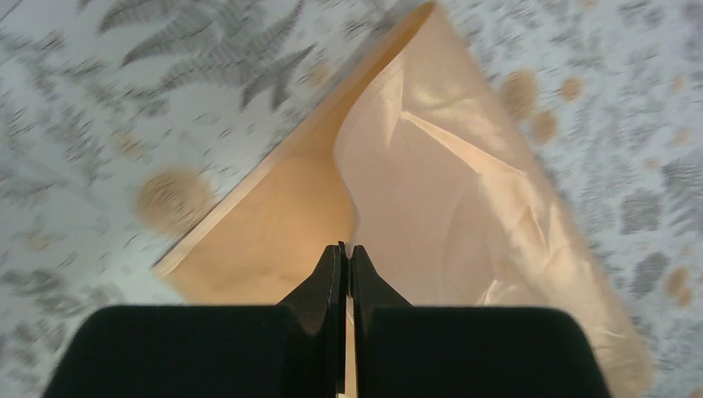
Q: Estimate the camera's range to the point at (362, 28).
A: 23.3cm.
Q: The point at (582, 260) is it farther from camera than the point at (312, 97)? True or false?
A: True.
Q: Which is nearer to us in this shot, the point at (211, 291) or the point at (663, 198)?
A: The point at (211, 291).
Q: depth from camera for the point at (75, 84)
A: 19.3cm.
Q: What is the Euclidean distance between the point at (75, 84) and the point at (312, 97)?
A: 13.1cm.
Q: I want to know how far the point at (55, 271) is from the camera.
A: 21.5cm.
